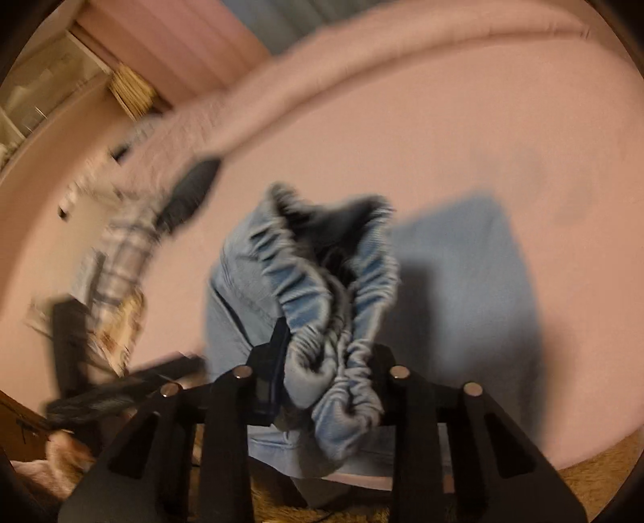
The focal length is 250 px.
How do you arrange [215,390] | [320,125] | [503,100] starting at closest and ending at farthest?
[215,390]
[503,100]
[320,125]

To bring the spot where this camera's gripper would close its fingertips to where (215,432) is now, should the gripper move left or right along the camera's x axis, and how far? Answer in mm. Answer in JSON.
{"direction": "left", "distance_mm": 30}

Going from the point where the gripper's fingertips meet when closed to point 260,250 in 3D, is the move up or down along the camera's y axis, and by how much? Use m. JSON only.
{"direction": "up", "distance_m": 0.042}

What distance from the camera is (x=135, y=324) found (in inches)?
19.60

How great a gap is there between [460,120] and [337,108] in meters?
0.275

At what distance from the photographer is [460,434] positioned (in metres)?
0.054

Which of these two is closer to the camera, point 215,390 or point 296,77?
point 215,390

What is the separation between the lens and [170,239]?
63.6cm

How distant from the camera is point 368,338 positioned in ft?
0.294

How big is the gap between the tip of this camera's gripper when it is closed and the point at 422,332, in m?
0.069

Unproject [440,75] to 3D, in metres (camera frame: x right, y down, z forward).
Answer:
(0.196, -0.316, 0.291)

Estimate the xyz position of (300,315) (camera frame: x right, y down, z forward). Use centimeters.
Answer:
(-1.0, 2.1, 9.7)

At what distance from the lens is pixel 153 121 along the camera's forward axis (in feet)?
3.538

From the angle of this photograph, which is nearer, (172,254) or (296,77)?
(296,77)

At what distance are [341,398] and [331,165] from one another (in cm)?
30.5

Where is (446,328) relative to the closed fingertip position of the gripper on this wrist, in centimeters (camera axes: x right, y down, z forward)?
(7.9, 0.7, 1.5)

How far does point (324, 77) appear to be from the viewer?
1.451ft

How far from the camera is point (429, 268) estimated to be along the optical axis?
172 mm

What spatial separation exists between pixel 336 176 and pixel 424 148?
0.115 metres

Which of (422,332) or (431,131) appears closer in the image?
(422,332)

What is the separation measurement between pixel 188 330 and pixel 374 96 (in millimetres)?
504

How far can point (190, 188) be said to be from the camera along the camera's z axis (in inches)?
21.06

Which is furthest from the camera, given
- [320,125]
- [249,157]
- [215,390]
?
[249,157]

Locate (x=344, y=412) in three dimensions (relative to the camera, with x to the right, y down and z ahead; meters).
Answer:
(0.006, 0.048, 0.068)

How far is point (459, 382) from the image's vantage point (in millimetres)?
123

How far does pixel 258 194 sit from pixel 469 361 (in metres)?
0.389

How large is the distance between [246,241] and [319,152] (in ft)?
0.988
